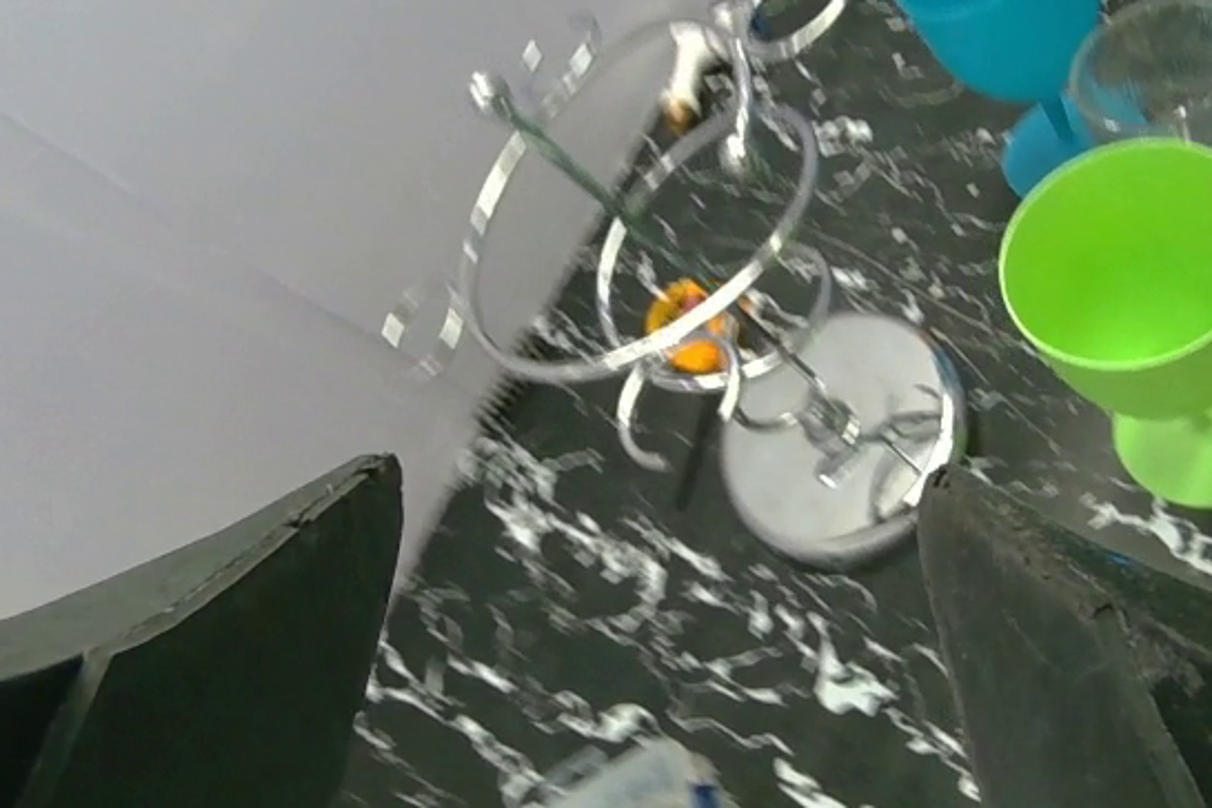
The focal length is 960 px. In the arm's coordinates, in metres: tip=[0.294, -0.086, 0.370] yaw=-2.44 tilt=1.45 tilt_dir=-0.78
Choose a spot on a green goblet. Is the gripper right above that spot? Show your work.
Green goblet: pixel (1142, 300)
Where the gripper would land: (1151, 765)
Error right in the picture ≈ 0.054 m
Error up in the picture ≈ 0.154 m
Picture right, in the arm's axes = (cos(yaw), sin(yaw)) = (cos(-2.44), sin(-2.44)) = (-0.764, -0.645)
Picture up, in the arm's axes = (-sin(yaw), cos(yaw)) = (0.645, -0.764)
Move = error right * picture right + error up * picture up = 0.054 * (-0.764, -0.645) + 0.154 * (0.645, -0.764) = (0.058, -0.152) m
Goal = tip + move = (0.294, -0.086) + (0.058, -0.152) = (0.352, -0.238) m
Distance to move = sqrt(0.058^2 + (-0.152)^2) = 0.163 m
Lined up (within 0.02 m)? 0.163 >= 0.02, so no
